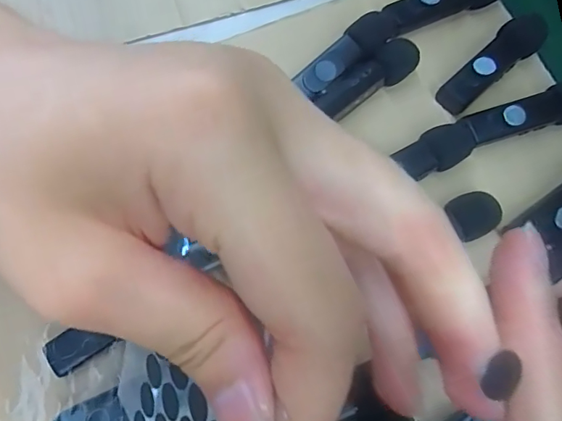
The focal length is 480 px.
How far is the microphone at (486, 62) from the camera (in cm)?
23.3
